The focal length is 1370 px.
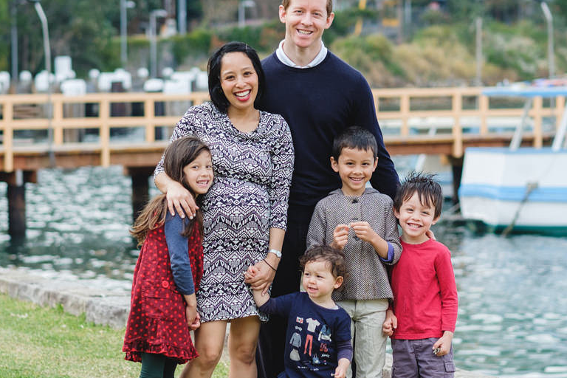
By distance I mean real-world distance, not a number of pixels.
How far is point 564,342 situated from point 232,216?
8.70 m

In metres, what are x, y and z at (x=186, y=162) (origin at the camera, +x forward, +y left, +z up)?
(5.50, 0.39, 0.11)

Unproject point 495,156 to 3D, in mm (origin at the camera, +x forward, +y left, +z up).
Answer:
(24262, -3760, 571)

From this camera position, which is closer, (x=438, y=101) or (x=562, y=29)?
(x=438, y=101)

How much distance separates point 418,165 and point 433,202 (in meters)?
24.0

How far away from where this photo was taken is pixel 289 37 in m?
5.71

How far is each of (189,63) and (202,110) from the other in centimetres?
5906

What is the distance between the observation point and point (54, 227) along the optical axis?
83.9 ft

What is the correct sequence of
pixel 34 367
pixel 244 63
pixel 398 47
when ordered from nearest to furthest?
pixel 244 63, pixel 34 367, pixel 398 47

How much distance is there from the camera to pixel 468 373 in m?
7.58

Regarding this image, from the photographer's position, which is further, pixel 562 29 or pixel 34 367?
pixel 562 29

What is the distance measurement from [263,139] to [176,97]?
64.9ft

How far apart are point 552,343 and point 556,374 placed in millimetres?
1714

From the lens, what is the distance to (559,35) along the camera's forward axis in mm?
75102

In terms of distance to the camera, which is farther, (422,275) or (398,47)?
(398,47)

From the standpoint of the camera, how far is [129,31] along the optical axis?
69756 mm

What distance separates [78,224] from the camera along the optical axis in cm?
2607

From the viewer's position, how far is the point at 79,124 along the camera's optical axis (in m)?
23.8

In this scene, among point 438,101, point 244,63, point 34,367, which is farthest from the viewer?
point 438,101

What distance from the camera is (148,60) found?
6362cm

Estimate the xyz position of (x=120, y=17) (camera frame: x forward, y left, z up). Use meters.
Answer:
(68.44, 8.16, 8.61)

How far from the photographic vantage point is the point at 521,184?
24.1m

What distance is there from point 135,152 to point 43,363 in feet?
53.5
